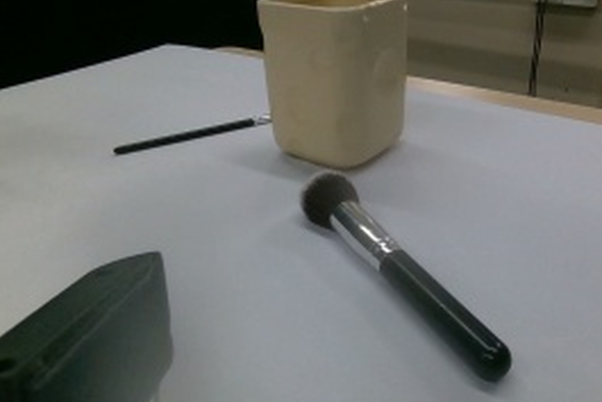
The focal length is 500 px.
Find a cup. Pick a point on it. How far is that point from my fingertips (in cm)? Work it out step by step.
Where the fingertips would meet: pixel (401, 263), depth ≈ 11.2 cm
Cup: pixel (332, 26), depth ≈ 29.4 cm
Ahead = object depth − fingertip depth = 29.4 − 11.2 = 18.2 cm
Right of the fingertips ≈ -2.7 cm
Down from the fingertips ≈ -13.1 cm
Distance = √(ahead² + right² + down²) = √(18.2² + (-2.7)² + (-13.1)²) = 22.6 cm
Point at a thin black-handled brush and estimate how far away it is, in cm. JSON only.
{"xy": [332, 203], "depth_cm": 28.4}
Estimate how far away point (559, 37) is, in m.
1.391
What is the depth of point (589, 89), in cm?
142.4
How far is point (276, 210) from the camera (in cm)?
31.2
